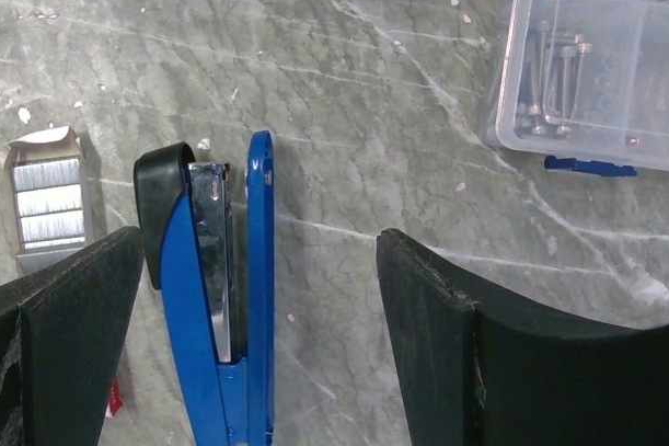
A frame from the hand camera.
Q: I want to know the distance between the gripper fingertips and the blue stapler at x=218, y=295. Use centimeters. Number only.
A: 7.8
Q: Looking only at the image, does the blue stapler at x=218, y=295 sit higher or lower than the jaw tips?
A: lower
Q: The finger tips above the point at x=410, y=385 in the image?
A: yes
